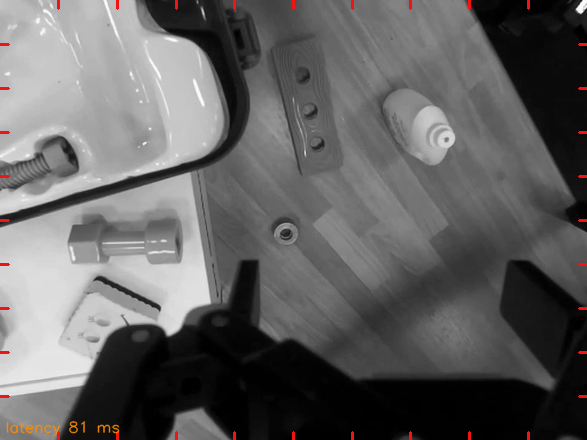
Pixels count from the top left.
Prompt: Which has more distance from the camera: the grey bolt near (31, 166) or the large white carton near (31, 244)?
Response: the large white carton

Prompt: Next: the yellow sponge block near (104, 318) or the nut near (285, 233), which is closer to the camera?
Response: the yellow sponge block

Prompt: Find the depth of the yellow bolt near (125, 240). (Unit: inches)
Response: approx. 11.5 inches

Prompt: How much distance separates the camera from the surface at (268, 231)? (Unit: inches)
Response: approx. 17.8 inches

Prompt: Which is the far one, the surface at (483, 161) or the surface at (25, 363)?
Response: the surface at (483, 161)

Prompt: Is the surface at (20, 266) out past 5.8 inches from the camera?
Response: yes

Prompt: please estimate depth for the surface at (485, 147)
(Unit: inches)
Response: approx. 17.5 inches

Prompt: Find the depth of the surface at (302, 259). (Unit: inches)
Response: approx. 18.5 inches

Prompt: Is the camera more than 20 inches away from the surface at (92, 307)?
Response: no

